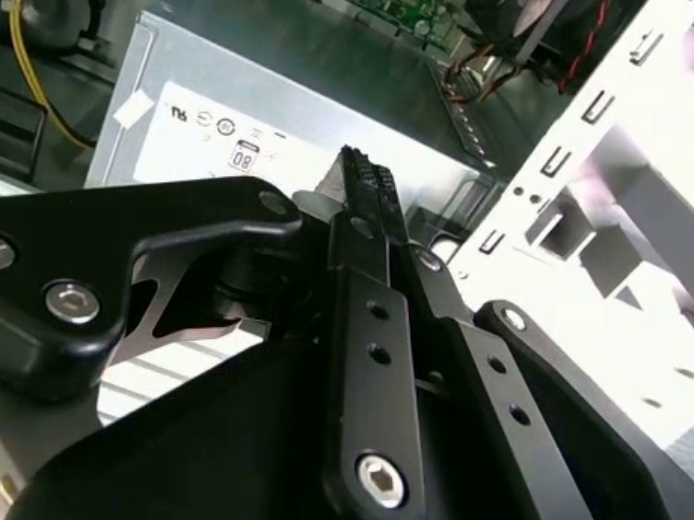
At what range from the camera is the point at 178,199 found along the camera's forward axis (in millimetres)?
102

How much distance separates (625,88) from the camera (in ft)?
0.625

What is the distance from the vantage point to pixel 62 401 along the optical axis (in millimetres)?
73

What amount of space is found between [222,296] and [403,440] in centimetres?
5.1

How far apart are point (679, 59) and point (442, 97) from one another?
0.172 metres

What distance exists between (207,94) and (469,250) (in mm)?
112

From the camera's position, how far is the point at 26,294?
7.0 cm

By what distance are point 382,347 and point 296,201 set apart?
0.187 ft

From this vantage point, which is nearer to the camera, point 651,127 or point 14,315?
point 14,315

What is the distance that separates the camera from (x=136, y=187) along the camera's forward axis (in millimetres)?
99

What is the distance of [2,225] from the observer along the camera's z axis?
78 millimetres

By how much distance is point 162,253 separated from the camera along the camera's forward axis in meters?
0.092

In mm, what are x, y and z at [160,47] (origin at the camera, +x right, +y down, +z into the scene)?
(-63, -72, 195)

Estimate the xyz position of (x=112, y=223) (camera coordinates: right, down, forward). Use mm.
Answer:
(-36, -5, 89)

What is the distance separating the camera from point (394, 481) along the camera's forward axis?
0.066 m

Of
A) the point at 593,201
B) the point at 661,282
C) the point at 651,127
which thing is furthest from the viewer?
the point at 661,282

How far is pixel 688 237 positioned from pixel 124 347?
33.5cm

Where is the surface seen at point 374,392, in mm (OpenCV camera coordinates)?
(3, 17, 77)

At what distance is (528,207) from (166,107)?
0.134 m

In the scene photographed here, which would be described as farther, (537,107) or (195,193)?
(537,107)

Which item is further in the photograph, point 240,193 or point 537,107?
point 537,107

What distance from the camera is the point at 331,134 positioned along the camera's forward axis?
215mm

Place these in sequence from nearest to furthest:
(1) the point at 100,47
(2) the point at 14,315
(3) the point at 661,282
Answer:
(2) the point at 14,315, (1) the point at 100,47, (3) the point at 661,282
